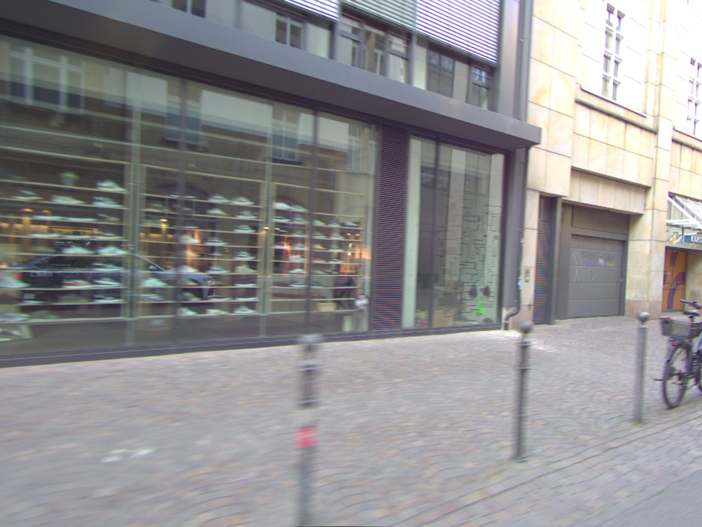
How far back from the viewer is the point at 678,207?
14795 mm

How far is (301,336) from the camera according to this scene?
706 centimetres

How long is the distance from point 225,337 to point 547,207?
854 cm

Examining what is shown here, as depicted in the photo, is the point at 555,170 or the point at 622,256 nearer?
the point at 555,170

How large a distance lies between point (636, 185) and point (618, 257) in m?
2.19

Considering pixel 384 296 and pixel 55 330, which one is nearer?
pixel 55 330

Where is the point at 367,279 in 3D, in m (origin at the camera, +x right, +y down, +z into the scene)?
(0.28, 0.28, 7.72)

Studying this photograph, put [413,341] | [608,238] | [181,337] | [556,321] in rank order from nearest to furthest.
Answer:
[181,337] < [413,341] < [556,321] < [608,238]

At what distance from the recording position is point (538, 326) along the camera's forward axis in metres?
10.2

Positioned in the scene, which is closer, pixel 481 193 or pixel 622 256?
pixel 481 193

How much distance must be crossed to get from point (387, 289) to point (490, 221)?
3.43 meters

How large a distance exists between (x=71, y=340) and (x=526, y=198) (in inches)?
361

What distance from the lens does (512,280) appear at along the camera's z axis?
960 centimetres

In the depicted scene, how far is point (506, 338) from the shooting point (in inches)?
328

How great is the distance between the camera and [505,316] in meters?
9.67

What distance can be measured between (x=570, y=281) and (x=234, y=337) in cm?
1001

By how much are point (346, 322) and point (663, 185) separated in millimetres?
12092

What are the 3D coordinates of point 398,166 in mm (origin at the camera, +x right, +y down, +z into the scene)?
(892, -1735, 8114)

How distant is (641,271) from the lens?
13379mm

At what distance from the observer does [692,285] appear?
16.6 meters

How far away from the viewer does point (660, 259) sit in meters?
16.2

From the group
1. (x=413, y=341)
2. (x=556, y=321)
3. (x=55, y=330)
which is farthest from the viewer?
(x=556, y=321)

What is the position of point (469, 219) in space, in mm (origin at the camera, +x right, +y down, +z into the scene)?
(2857, -1009, 10443)
